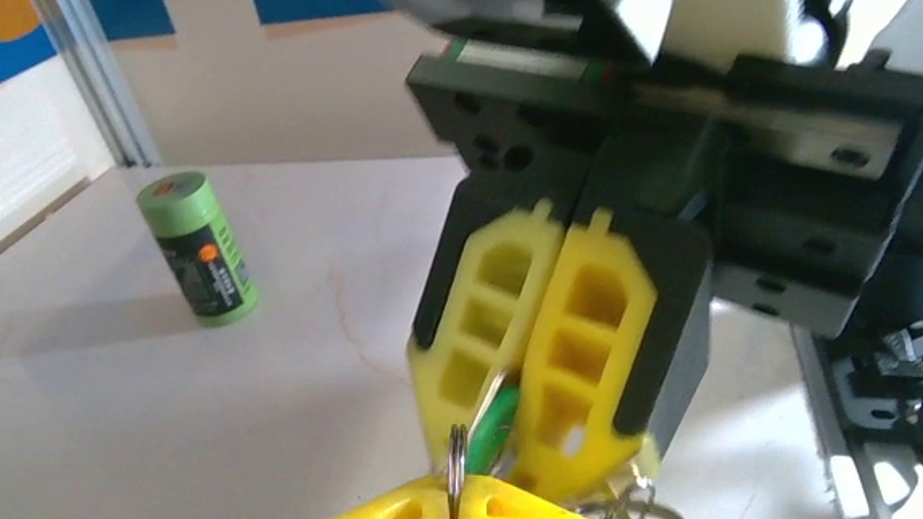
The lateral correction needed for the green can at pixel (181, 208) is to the left.
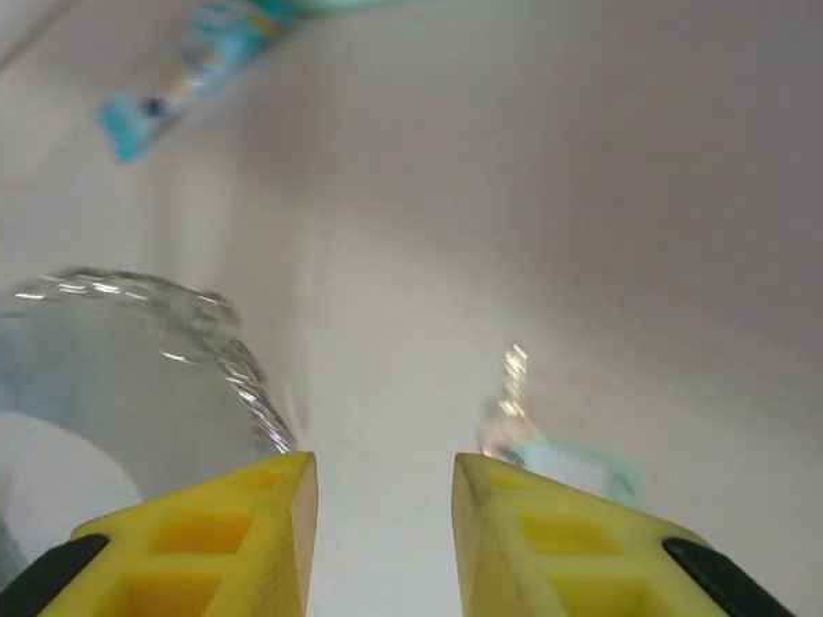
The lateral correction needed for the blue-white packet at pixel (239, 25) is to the left.
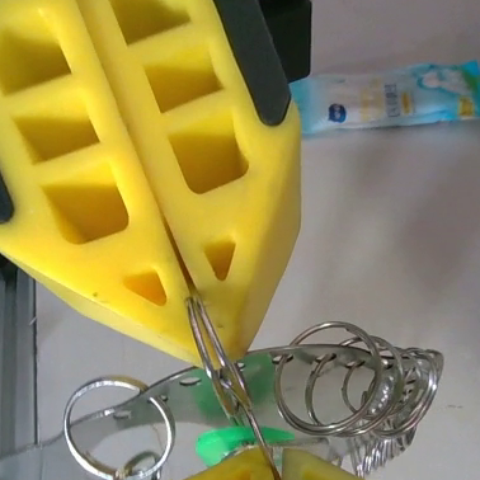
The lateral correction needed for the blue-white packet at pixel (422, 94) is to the right.
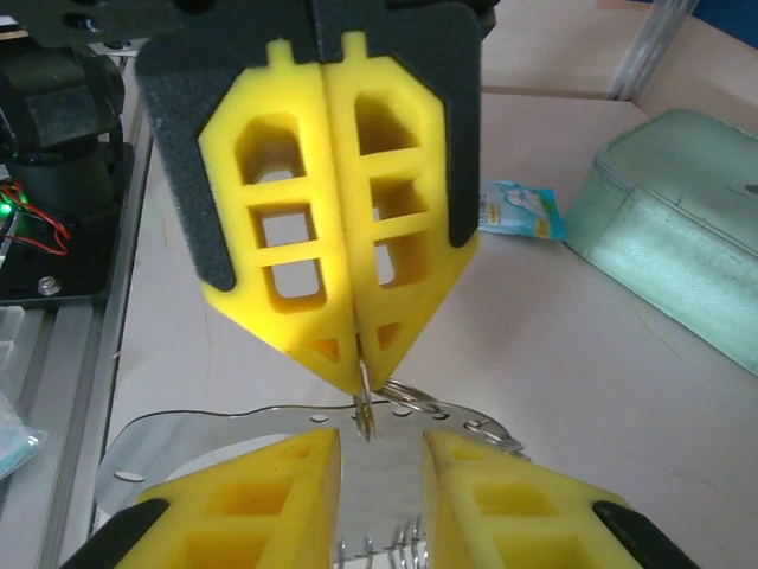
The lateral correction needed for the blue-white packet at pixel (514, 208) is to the right.
